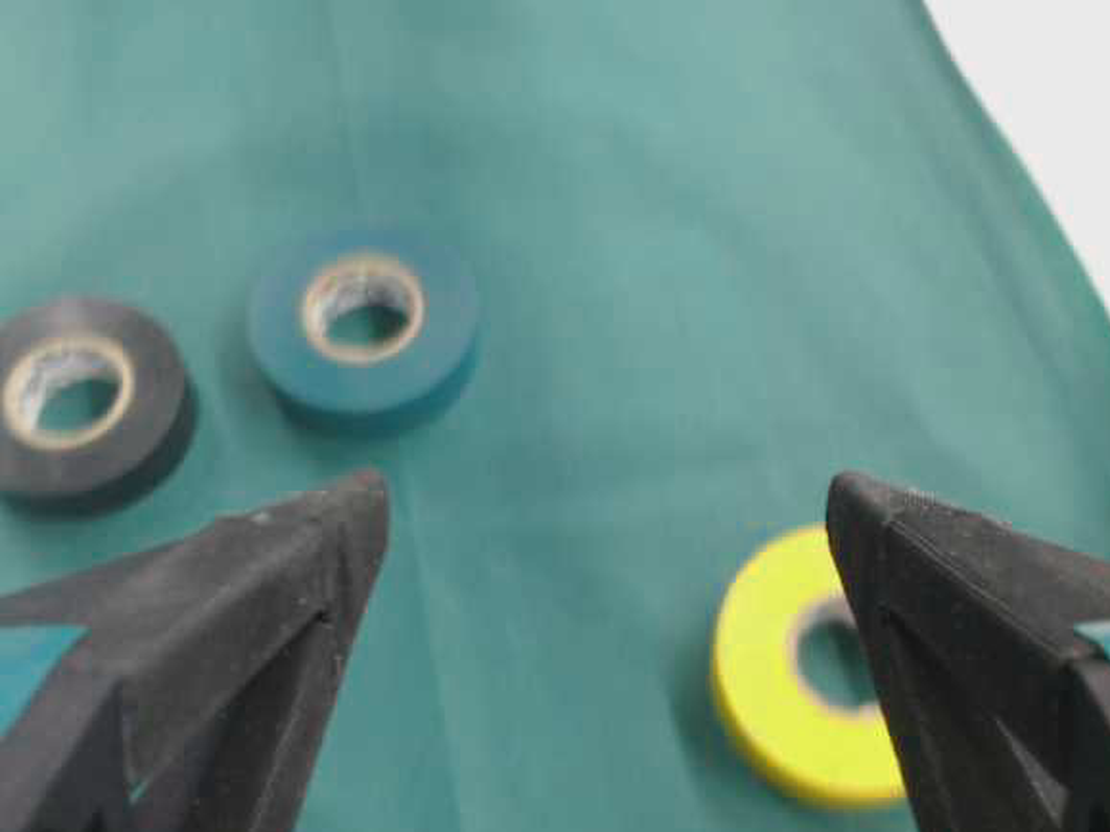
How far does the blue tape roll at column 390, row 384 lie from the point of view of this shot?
Roughly 14.8 in from the viewpoint.
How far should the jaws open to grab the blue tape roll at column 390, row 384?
2.8 in or so.
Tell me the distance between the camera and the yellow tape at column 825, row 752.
Close to 12.8 in.
